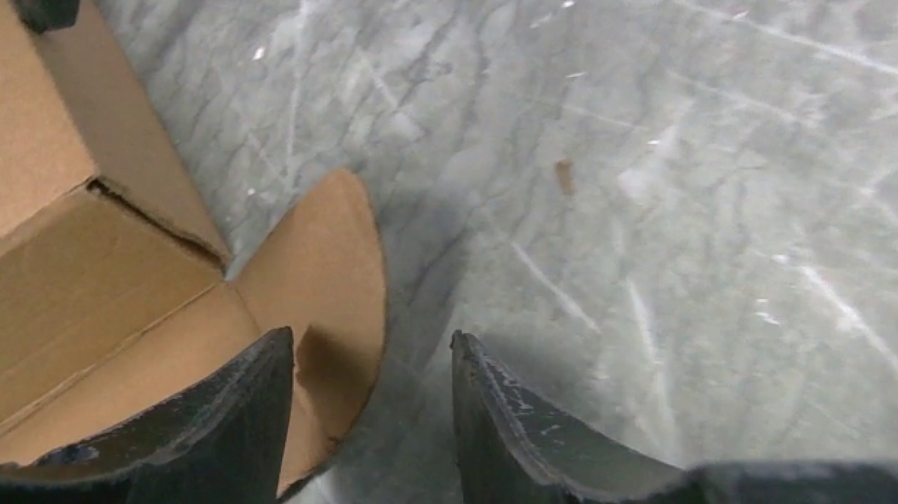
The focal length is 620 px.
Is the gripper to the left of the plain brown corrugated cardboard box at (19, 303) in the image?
No

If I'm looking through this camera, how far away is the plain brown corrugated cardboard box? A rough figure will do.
Approximately 13cm

